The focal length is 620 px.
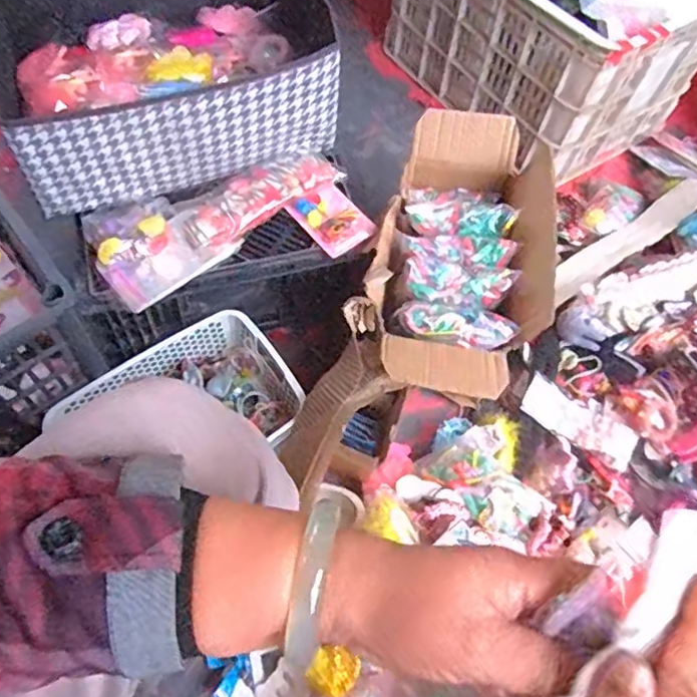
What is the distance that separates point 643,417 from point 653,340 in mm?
122

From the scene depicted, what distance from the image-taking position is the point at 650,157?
3.695 ft

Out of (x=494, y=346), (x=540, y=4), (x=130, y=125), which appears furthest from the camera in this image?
(x=540, y=4)

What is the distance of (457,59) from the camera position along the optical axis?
1.10 metres

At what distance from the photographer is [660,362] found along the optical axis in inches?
36.31

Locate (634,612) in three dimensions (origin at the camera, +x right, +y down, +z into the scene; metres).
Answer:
(0.109, 0.100, 0.261)

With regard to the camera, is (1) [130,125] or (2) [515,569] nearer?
(2) [515,569]

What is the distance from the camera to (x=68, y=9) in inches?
32.38

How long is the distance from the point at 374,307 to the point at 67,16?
24.80 inches

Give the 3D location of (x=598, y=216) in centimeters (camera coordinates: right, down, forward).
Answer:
(41.6, -22.5, 105.8)

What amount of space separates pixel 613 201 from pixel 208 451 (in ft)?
3.02

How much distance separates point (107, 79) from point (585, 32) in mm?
674

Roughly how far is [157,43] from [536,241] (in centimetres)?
58.9

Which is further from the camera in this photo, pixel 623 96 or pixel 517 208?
pixel 623 96

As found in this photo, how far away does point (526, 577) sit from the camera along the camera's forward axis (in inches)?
11.40

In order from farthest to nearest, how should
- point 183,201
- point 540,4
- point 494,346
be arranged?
point 540,4 > point 183,201 > point 494,346

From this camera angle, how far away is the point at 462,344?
73.3 centimetres

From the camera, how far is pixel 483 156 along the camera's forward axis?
86.4cm

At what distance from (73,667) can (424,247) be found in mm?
610

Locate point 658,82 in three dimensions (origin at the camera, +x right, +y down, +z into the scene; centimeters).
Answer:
(50.8, -44.0, 102.6)

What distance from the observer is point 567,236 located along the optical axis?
1.05 meters

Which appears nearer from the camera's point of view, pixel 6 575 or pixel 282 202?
pixel 6 575

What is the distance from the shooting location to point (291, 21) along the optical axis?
852mm
